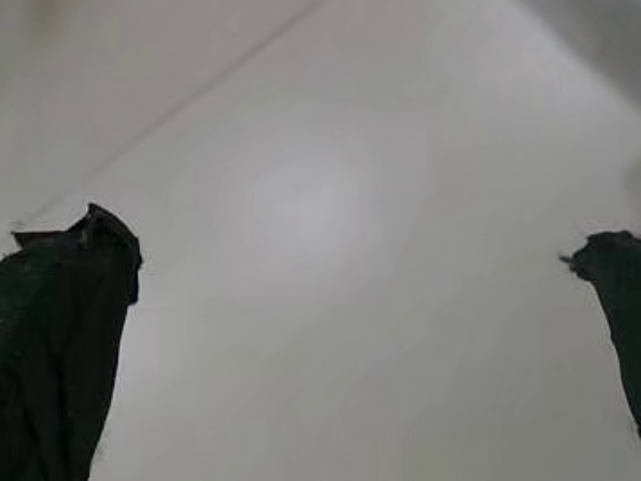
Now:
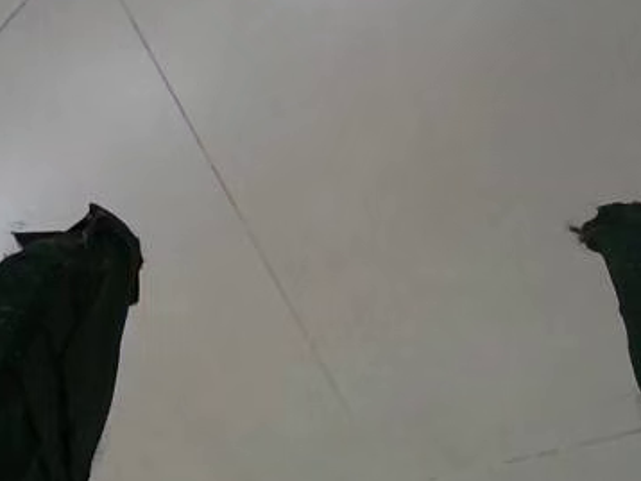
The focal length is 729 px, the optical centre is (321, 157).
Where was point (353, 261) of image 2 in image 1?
out of view
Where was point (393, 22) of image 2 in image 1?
[303, 386]
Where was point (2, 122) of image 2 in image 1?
out of view
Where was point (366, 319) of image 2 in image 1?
out of view
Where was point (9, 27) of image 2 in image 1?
out of view
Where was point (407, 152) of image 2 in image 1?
out of view
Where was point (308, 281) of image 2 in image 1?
out of view
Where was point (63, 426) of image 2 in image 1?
on the gripper
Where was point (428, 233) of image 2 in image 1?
out of view
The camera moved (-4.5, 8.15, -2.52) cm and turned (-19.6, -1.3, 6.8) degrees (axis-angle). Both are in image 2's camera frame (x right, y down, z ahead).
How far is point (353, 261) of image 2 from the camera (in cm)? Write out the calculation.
In image 1: out of view, so can't triangulate
Depth ≈ 59.3 cm
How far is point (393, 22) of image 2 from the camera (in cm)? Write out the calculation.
In image 1: (303, 386)
Lens distortion: small
Without the rotation = (303, 386) rotated by (19.6, 1.3, -6.8) degrees = (332, 130)
Shift in y = 130 − 22 = 108 px
Pixels from centre = 130 − 157 = -27 px
Depth = (focal length × move down − pixels from centre × move ahead) ÷ shift = (729 × 8.15 − (-27) × (-2.52)) ÷ 108 = (5941.35 − 68.04) ÷ 108 = 5873.31 ÷ 108 = 54.4 cm
